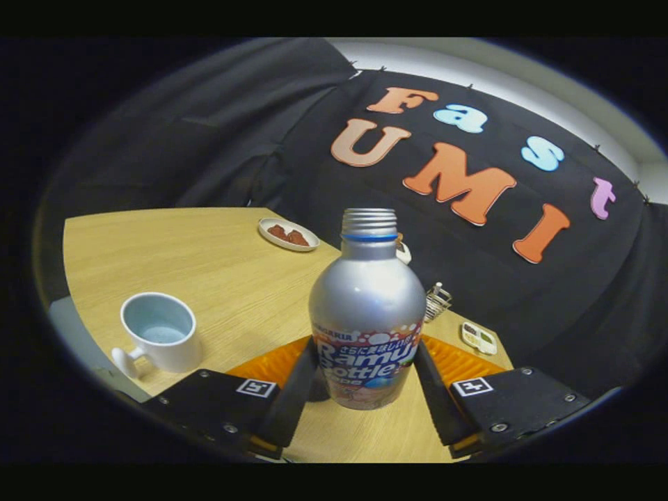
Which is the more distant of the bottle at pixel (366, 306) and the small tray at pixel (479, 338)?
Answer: The small tray
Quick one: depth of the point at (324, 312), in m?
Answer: Approx. 0.107 metres
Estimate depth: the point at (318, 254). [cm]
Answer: Approx. 73.4 centimetres
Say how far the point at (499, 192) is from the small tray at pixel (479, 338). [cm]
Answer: Approx. 61.1 centimetres
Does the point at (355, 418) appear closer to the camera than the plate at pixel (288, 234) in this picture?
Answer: Yes
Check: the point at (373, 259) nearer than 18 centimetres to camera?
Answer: Yes
